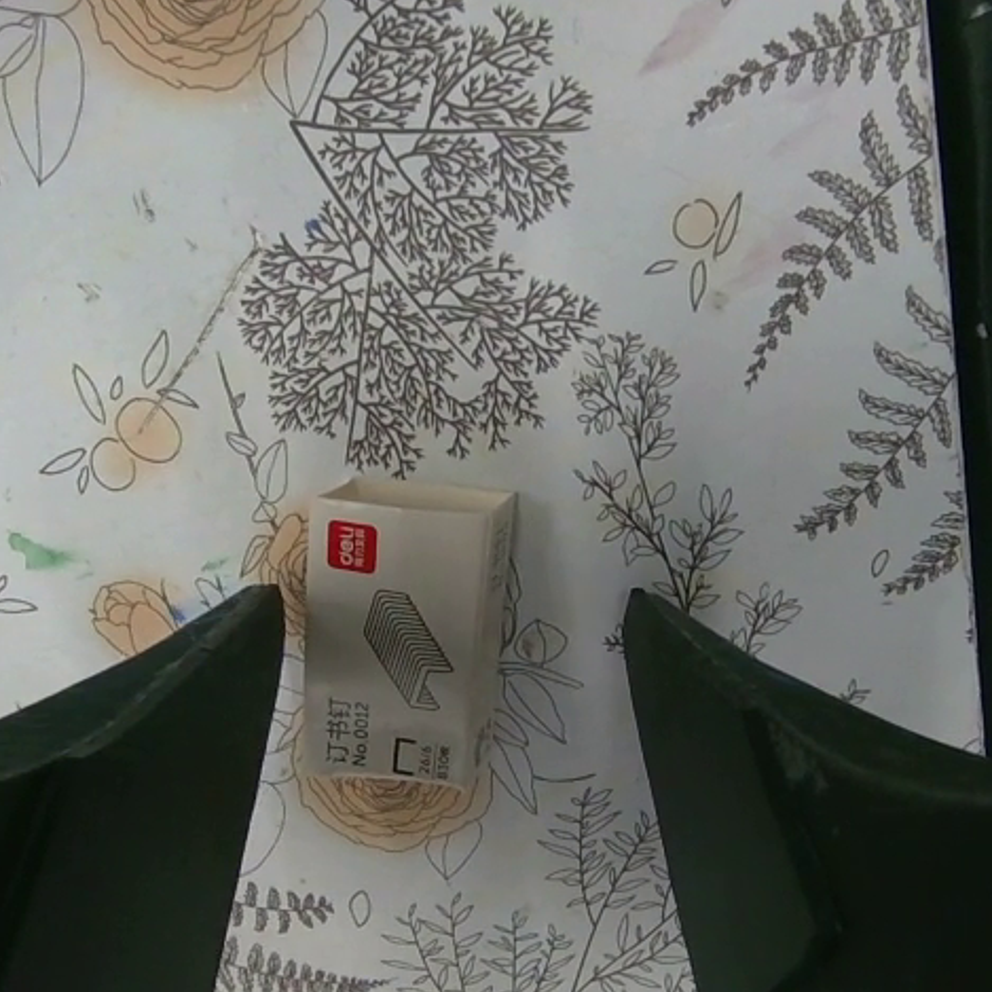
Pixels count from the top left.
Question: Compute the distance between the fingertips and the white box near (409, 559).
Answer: 0.017 metres

